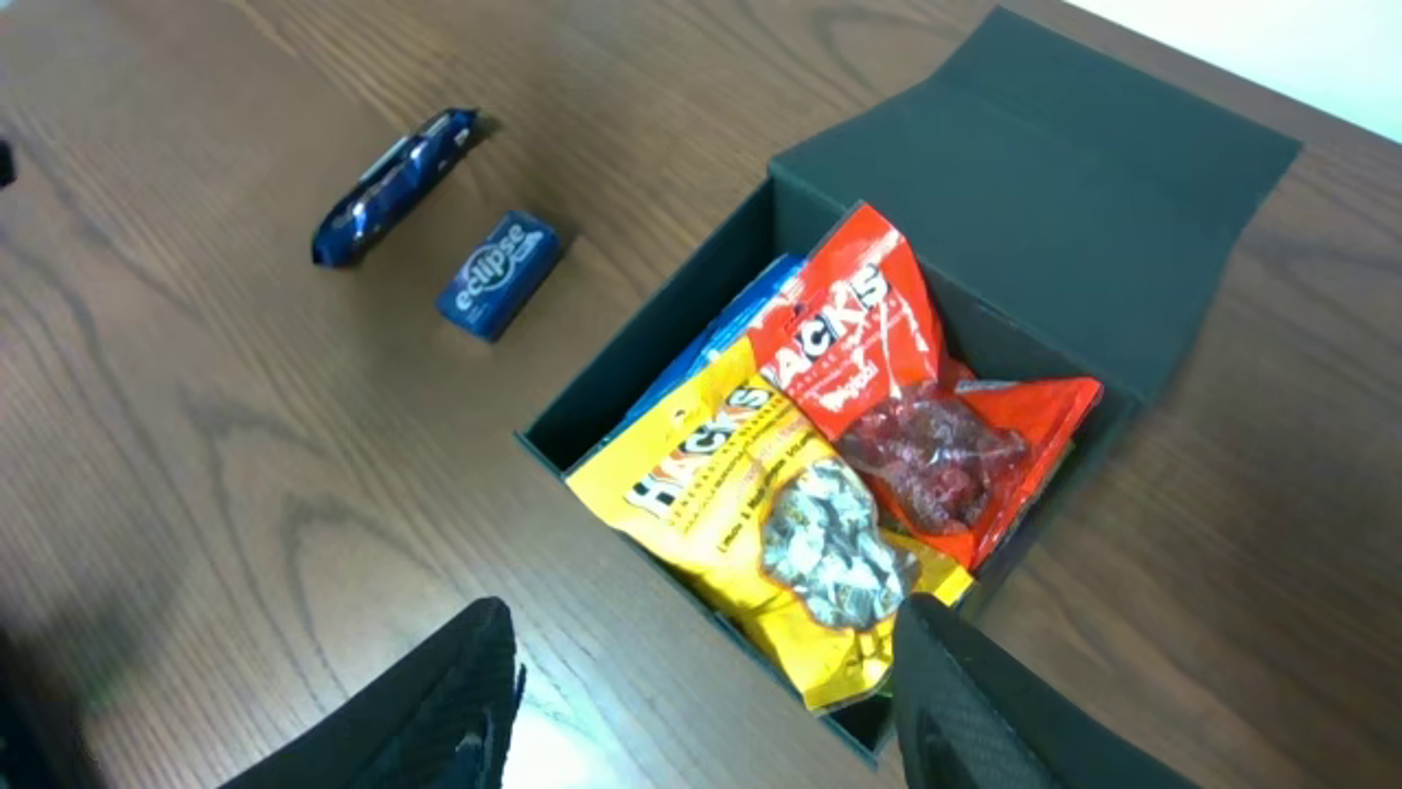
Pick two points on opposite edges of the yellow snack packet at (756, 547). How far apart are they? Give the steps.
Physical size: about 8.4 cm
Opposite edges: (704, 597), (844, 465)
Apparent size = sqrt((844 - 704)^2 + (597 - 465)^2) = 192 px
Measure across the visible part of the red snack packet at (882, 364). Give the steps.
Physical size: about 14.5 cm
Opposite edges: (785, 288), (1041, 487)
Apparent size = sqrt((1041 - 785)^2 + (487 - 288)^2) = 324 px
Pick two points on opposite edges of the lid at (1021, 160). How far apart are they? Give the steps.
Physical size: about 20.7 cm
Opposite edges: (902, 94), (1218, 270)
Apparent size = sqrt((1218 - 902)^2 + (270 - 94)^2) = 362 px
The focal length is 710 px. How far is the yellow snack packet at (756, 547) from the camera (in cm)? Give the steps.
Depth = focal length * physical size / apparent size = 710 * 8.4 / 192 = 31.1 cm
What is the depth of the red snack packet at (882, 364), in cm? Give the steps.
Depth = focal length * physical size / apparent size = 710 * 14.5 / 324 = 31.8 cm
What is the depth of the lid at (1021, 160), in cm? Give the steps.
Depth = focal length * physical size / apparent size = 710 * 20.7 / 362 = 40.6 cm
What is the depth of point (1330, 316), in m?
0.372
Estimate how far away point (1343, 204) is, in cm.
39.4
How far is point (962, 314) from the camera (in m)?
0.325
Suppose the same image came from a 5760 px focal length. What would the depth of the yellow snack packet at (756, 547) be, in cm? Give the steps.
Depth = focal length * physical size / apparent size = 5760 * 8.4 / 192 = 252.0 cm
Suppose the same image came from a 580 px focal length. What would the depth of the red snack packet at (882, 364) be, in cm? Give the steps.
Depth = focal length * physical size / apparent size = 580 * 14.5 / 324 = 26.0 cm
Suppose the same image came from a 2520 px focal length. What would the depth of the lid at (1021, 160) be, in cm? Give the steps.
Depth = focal length * physical size / apparent size = 2520 * 20.7 / 362 = 144.1 cm
